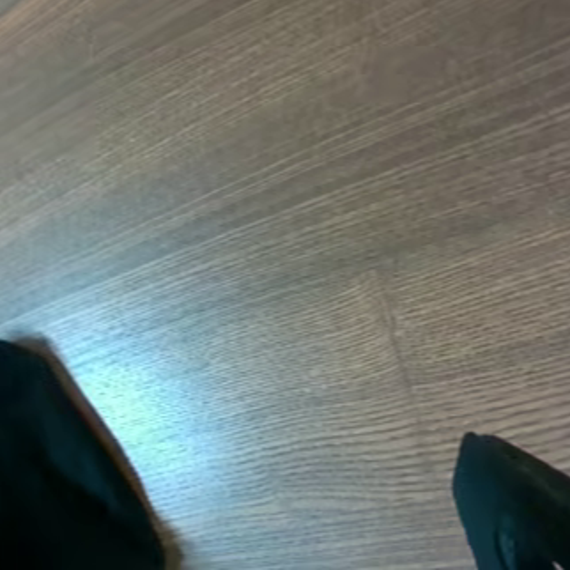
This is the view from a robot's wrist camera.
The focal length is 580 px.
### In the camera on the hand, the dark cloth at (x=34, y=505) is how much up or down from the gripper center line? Answer in a sentence.
Jog 19.0 cm down.

### Is the dark cloth at (x=34, y=505) right of the gripper or left of it? Answer in a sentence.
For the dark cloth at (x=34, y=505), it's left.

### Along the direction of approach, how far does the dark cloth at (x=34, y=505) lie ahead of the tips? Tell me briefly.
15.8 cm ahead.

